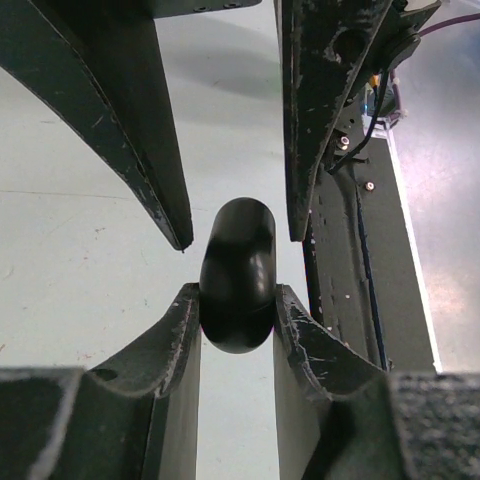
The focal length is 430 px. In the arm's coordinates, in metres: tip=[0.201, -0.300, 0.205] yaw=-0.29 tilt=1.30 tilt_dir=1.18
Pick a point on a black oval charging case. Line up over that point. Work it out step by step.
Black oval charging case: at (238, 271)
Going straight down, the gripper lands at: (242, 295)
Gap right in the picture ≈ -0.011 m
Gap up in the picture ≈ -0.002 m
Picture right, in the arm's axes = (cos(yaw), sin(yaw)) = (cos(-0.29), sin(-0.29)) = (0.958, -0.286)
Picture up, in the arm's axes = (-sin(yaw), cos(yaw)) = (0.286, 0.958)
Move = gap right × picture right + gap up × picture up = -0.011 × (0.958, -0.286) + (-0.002) × (0.286, 0.958) = (-0.011, 0.001) m
Goal = tip + move = (0.201, -0.300) + (-0.011, 0.001) = (0.190, -0.299) m
Length of the move = √((-0.011)² + 0.001²) = 0.011 m
Already lined up (within 0.02 m)? 0.011 < 0.02, so yes
